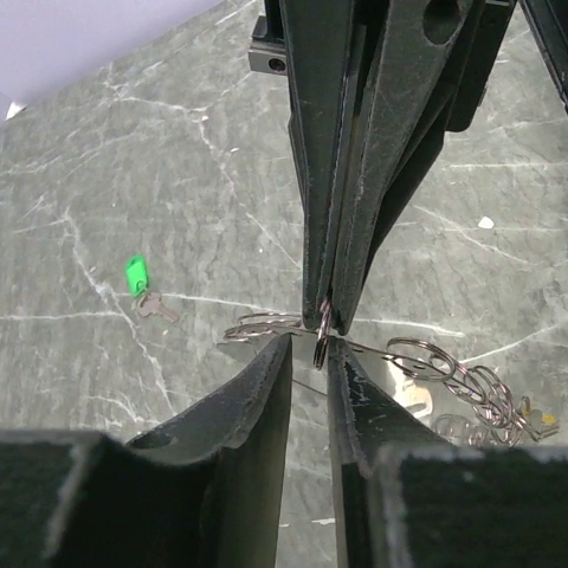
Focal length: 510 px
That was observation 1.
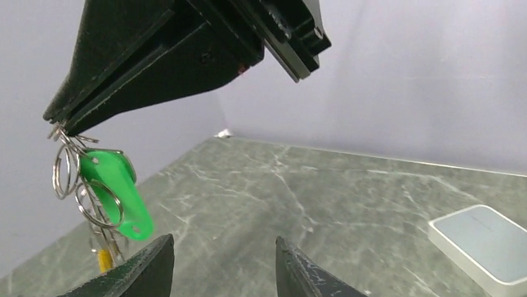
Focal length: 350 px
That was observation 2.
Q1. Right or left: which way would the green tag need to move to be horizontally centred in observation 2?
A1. right

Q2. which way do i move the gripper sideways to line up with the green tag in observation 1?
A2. left

